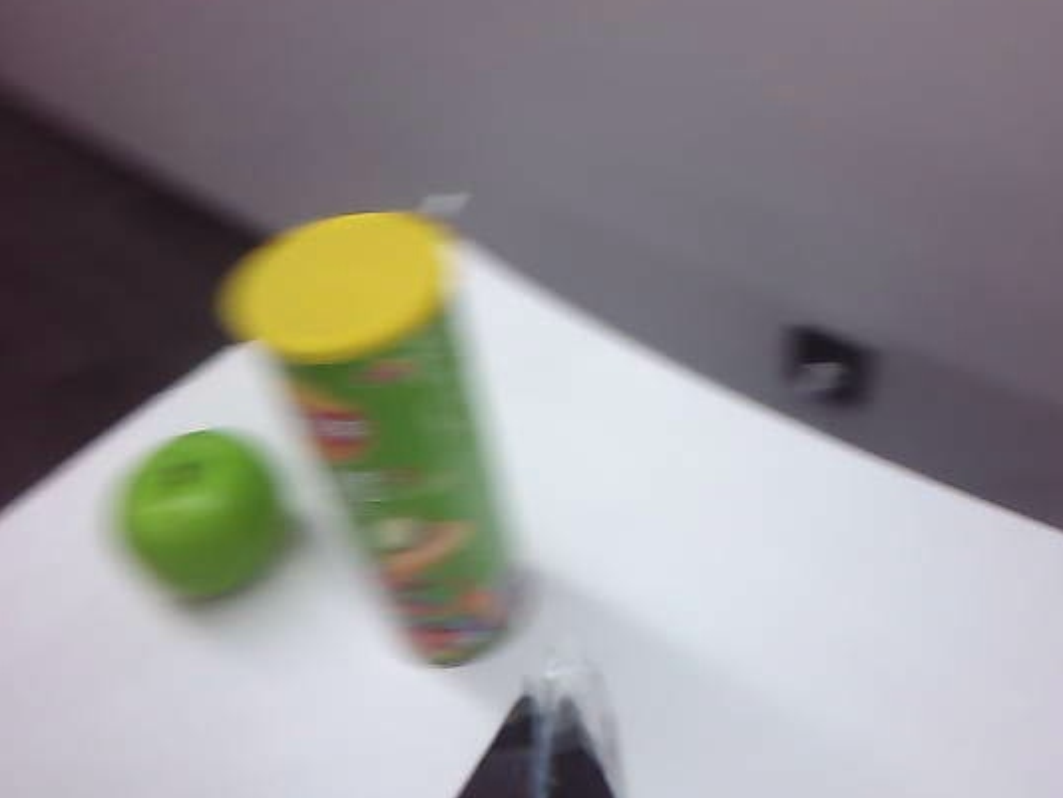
The distance between the lens and the apple is 422 millimetres.
The span of the apple from edge to edge is 77 millimetres.
The distance between the lens and the yellow lid is 303 millimetres.
